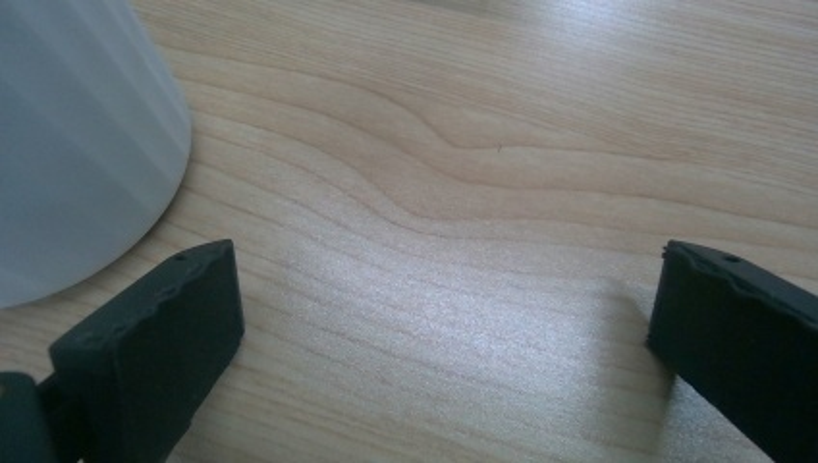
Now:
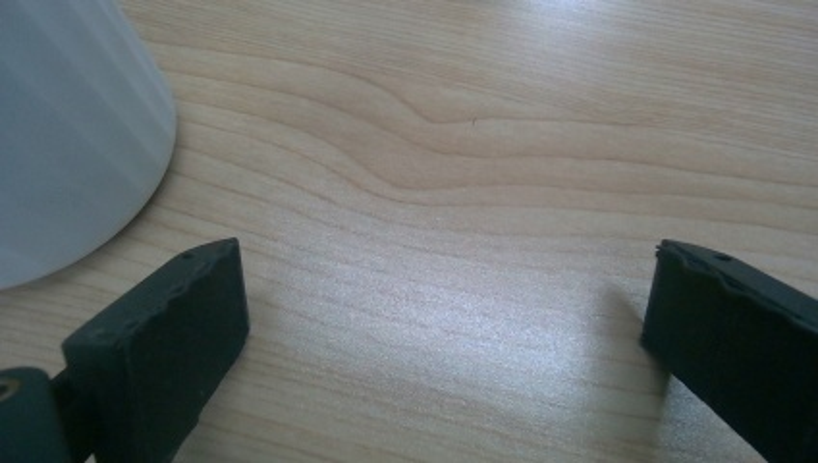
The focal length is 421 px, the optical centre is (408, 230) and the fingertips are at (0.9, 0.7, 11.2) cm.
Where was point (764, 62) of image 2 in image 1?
[814, 96]
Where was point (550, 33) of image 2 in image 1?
[584, 56]
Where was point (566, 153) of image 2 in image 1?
[596, 187]
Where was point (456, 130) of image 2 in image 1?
[481, 157]
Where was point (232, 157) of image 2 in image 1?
[247, 175]
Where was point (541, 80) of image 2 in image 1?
[572, 106]
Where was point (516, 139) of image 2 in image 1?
[543, 170]
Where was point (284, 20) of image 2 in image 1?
[307, 30]
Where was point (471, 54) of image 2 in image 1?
[499, 75]
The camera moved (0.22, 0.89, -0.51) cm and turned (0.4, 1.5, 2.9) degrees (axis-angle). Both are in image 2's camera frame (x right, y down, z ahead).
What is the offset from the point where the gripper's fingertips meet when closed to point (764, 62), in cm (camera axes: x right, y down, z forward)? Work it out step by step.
Match in image 1: (814, 96)
Lens distortion: small
Corrected for the turn = (814, 96) rotated by (-0.4, -1.5, -2.9) degrees = (785, 83)
Disparity in x = 785 − 764 = 21 px
Pixels from centre = 785 − 408 = 377 px
Depth = (focal length × move right − pixels from centre × move ahead) ÷ disparity = (421 × 0.22 − 377 × (-0.51)) ÷ 21 = (92.62 − (-192.27)) ÷ 21 = 284.89 ÷ 21 = 13.6 cm
Right of the camera = (x − centre x) × depth ÷ focal length = (764 − 408) × 13.6 ÷ 421 = 11.5 cm
Down from the camera = (y − centre y) × depth ÷ focal length = (62 − 230) × 13.6 ÷ 421 = -5.4 cm
Offset = (right, down, depth) − fingertips = (11.5, -5.4, 13.6) − (0.9, 0.7, 11.2) = (10.6, -6.1, 2.4) cm
Is that point where the fingertips would close? no
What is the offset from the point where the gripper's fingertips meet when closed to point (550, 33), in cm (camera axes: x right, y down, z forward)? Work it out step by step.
Match in image 1: (584, 56)
Lens distortion: small
Corrected for the turn = (584, 56) rotated by (-0.4, -1.5, -2.9) degrees = (562, 53)
Disparity in y = 53 − 33 = 20 px
Pixels from centre = 53 − 230 = -177 px
Depth = (focal length × move down − pixels from centre × move ahead) ÷ disparity = (421 × 0.89 − (-177) × (-0.51)) ÷ 20 = (374.69 − 90.27) ÷ 20 = 284.42 ÷ 20 = 14.2 cm
Right of the camera = (x − centre x) × depth ÷ focal length = (550 − 408) × 14.2 ÷ 421 = 4.8 cm
Down from the camera = (y − centre y) × depth ÷ focal length = (33 − 230) × 14.2 ÷ 421 = -6.6 cm
Offset = (right, down, depth) − fingertips = (4.8, -6.6, 14.2) − (0.9, 0.7, 11.2) = (3.9, -7.3, 3.0) cm
Is that point where the fingertips would close? no
